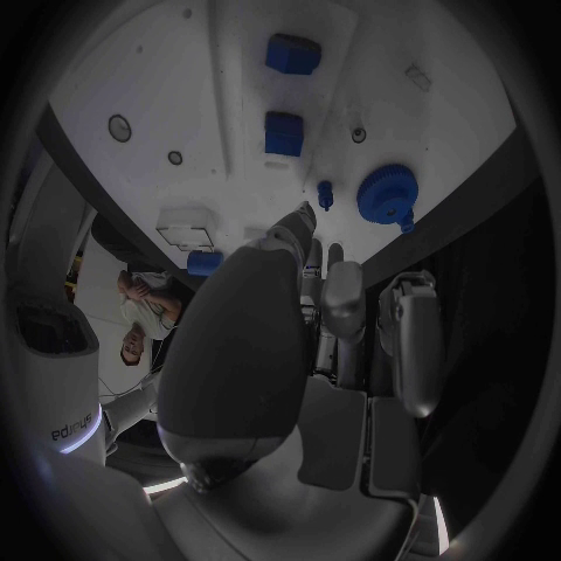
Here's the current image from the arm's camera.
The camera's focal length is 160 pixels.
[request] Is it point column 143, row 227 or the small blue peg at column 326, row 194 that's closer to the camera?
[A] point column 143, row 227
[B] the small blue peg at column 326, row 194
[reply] B
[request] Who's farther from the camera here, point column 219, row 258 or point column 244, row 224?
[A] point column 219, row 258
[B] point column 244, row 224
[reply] A
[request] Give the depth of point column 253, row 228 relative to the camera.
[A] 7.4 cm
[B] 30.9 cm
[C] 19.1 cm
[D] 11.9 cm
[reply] C
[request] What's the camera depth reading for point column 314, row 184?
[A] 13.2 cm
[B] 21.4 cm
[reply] A
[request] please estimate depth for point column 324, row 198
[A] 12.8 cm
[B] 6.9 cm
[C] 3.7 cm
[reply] A
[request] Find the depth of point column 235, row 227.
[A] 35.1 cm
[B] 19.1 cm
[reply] B
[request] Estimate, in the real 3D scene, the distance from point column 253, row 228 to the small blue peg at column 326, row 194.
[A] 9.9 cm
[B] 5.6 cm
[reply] A
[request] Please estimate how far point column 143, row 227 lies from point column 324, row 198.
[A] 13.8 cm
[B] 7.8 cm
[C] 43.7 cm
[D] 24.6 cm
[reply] D
